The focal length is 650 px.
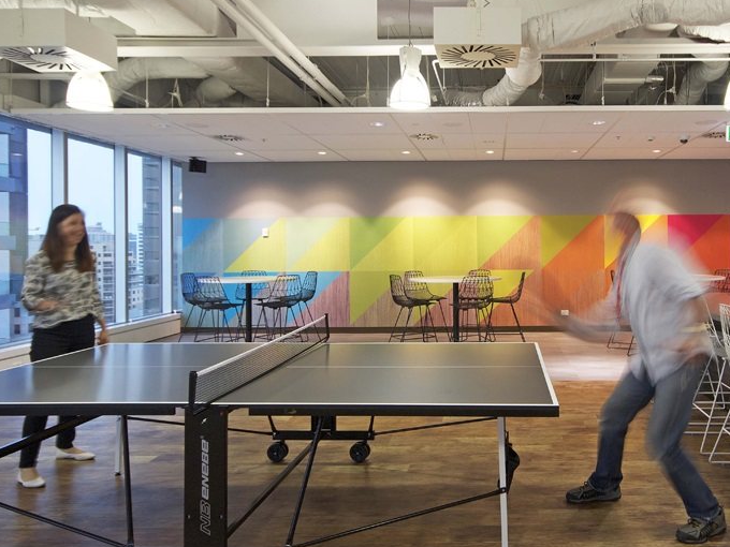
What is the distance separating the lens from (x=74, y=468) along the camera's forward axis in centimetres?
386

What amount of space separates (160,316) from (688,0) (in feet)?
27.7

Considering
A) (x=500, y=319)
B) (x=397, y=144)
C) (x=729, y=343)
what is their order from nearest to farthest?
(x=729, y=343) < (x=397, y=144) < (x=500, y=319)

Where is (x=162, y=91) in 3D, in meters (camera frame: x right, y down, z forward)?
(-2.57, -2.31, 8.27)

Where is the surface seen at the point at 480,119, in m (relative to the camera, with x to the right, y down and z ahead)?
(1.27, -1.69, 7.20)

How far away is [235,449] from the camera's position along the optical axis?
4.20m

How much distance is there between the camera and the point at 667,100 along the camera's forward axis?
836cm

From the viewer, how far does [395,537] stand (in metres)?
2.90

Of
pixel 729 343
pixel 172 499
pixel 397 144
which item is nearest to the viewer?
pixel 172 499

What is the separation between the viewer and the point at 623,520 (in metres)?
3.03

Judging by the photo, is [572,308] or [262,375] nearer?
[262,375]

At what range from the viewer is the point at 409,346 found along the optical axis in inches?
149

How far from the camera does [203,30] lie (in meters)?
4.48

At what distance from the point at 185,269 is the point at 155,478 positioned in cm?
756

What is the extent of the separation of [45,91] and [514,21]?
602cm

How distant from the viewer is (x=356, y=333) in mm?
10537

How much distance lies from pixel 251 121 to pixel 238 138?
1.16 metres

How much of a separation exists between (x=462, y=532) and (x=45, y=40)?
11.0ft

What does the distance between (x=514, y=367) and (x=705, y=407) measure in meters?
3.23

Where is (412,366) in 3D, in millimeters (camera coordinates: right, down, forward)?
(225, 438, 3067)

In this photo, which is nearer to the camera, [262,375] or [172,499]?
[262,375]

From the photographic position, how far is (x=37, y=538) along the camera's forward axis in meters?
2.91

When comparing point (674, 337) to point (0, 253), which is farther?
point (0, 253)
